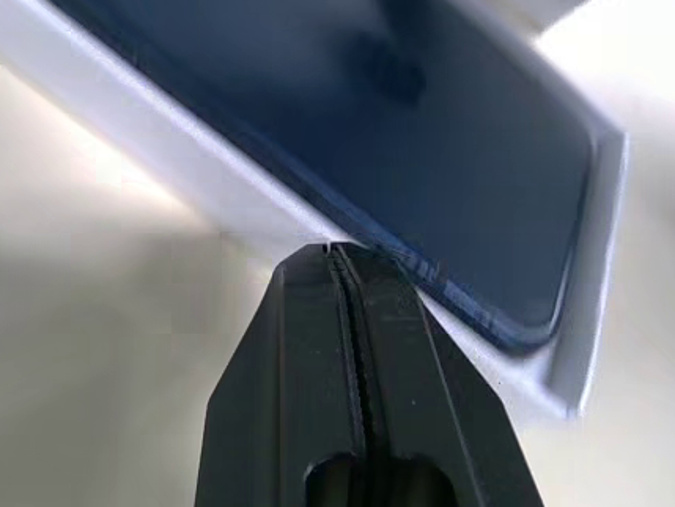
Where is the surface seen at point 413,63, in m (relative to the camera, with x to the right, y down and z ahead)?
(0.017, -0.044, 0.143)

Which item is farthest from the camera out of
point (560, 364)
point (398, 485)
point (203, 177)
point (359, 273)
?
point (560, 364)

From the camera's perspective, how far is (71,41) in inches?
3.59

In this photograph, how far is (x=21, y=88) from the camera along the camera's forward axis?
104 mm

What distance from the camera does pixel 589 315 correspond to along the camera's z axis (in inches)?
5.68

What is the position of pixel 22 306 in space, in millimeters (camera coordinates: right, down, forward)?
(-49, 8, 92)

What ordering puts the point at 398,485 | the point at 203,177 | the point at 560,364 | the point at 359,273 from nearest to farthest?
1. the point at 398,485
2. the point at 359,273
3. the point at 203,177
4. the point at 560,364

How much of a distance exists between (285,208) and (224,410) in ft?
0.148

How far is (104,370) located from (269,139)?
0.157 ft

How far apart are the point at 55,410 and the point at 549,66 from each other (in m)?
0.161

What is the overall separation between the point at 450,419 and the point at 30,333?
0.064m

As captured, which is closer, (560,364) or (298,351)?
(298,351)

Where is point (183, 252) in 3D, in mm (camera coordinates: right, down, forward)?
(-28, 0, 110)

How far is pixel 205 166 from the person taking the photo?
100 mm

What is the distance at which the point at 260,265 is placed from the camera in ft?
0.382

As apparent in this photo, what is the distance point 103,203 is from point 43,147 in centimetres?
1.4

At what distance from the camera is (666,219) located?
0.213 m

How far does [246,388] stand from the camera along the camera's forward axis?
6.6cm

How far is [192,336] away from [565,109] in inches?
5.06

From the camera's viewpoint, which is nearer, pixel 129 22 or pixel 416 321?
pixel 416 321

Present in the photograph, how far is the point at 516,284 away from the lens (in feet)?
0.430

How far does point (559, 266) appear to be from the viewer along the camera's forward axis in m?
0.143

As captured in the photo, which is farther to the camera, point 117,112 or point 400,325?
point 117,112
